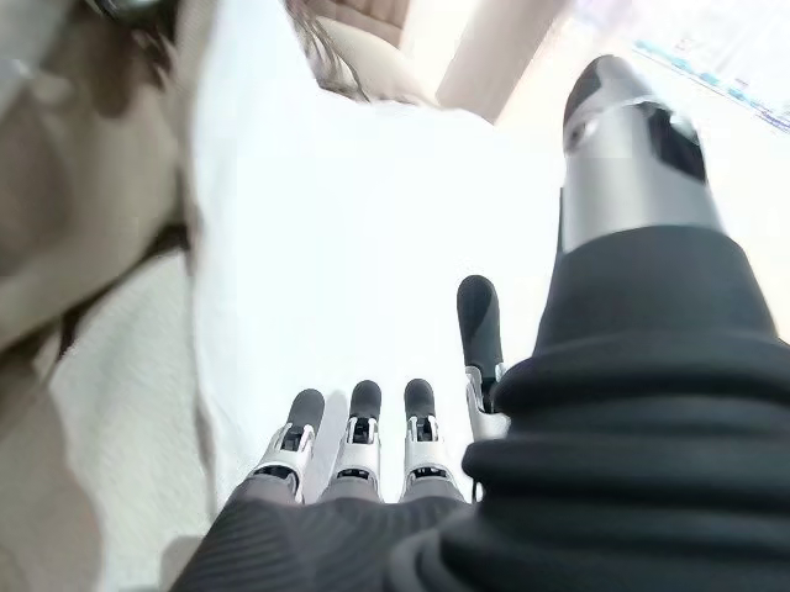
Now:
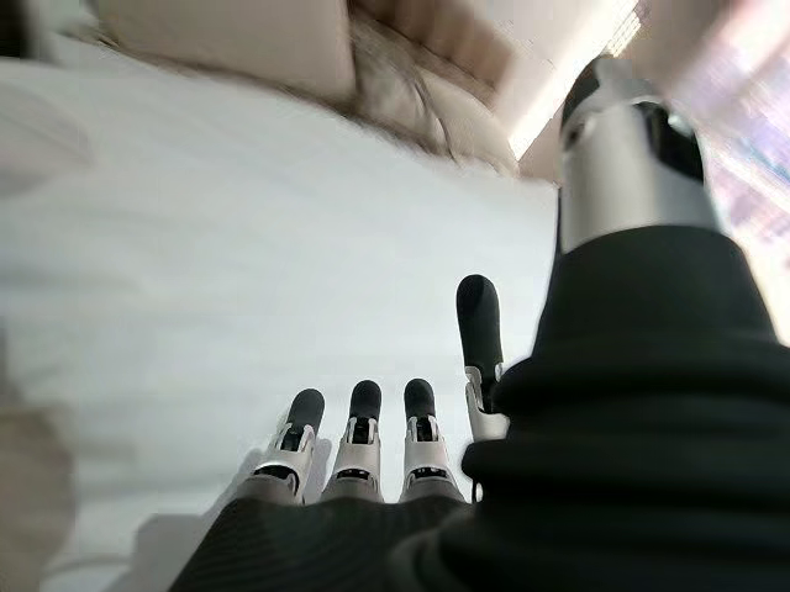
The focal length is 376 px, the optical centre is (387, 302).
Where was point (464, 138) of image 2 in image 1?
[377, 79]
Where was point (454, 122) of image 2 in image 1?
[365, 65]
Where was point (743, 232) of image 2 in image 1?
hidden
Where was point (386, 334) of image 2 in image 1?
[324, 241]
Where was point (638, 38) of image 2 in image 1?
out of view
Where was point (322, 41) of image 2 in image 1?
out of view
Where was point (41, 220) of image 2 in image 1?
out of view
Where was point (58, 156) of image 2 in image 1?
out of view
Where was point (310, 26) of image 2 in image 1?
out of view
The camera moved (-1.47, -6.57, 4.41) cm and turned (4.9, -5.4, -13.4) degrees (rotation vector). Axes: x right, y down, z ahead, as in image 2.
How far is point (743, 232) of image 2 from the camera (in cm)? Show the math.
In image 1: hidden, so can't triangulate
Depth by eye ≈ 235.7 cm
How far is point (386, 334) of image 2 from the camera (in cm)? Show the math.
In image 1: (324, 241)
Lens distortion: small
Corrected for the turn = (324, 241) rotated by (-4.9, 5.4, 13.4) degrees = (372, 265)
Disparity in y = 265 - 334 = -69 px
Pixels from centre = 265 - 302 = -37 px
Depth = (focal length × move down - pixels from centre × move ahead) / disparity = (376 × (-6.57) - (-37) × 4.41) / (-69) = (-2470.32 - (-163.17)) / (-69) = -2307.15 / (-69) = 33.4 cm
